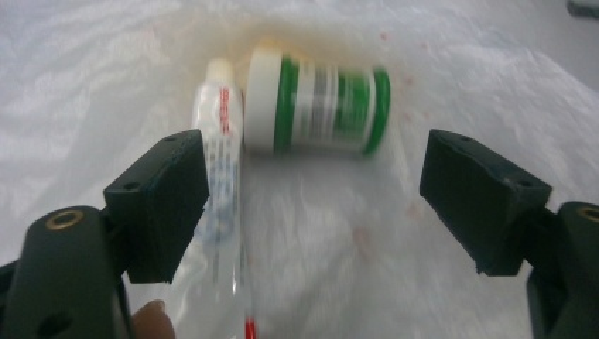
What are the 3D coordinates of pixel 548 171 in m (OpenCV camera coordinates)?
(0.125, 0.001, 0.152)

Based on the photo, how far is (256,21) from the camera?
0.598 feet

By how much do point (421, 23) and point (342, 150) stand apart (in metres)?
0.125

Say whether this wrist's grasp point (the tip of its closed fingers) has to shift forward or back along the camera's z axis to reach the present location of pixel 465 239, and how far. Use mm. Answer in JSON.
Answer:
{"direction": "back", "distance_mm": 21}

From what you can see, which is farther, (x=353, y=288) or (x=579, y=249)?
(x=353, y=288)

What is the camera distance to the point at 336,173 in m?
0.137

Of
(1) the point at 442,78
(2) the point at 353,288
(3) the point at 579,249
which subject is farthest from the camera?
(1) the point at 442,78

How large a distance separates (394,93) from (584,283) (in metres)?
0.128

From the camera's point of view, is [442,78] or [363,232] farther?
[442,78]

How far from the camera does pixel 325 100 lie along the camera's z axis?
121 millimetres

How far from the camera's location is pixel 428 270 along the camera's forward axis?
12.1 centimetres

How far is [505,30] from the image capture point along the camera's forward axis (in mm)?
208

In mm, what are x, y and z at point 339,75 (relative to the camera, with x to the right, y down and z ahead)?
(16, -39, 125)

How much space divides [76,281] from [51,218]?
0.079ft

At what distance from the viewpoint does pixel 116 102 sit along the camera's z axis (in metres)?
0.143

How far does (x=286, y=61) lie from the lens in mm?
126

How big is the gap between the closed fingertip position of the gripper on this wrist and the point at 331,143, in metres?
0.027

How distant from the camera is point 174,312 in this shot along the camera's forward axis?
0.099 metres

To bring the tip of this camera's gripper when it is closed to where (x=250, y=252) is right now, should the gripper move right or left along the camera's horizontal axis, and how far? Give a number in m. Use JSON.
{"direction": "left", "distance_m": 0.023}

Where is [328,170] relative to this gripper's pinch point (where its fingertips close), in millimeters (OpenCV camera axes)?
(8, 5, 30)

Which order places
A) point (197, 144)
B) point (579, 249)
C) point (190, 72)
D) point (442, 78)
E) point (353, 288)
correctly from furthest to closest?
point (442, 78) > point (190, 72) > point (353, 288) > point (197, 144) > point (579, 249)

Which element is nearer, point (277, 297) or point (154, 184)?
point (154, 184)

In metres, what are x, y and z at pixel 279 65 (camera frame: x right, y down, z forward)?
(-0.008, -0.042, 0.124)

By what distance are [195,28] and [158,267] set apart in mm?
147

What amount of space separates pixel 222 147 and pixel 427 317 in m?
0.101

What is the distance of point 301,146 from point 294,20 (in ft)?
0.314

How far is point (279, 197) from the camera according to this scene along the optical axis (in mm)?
127
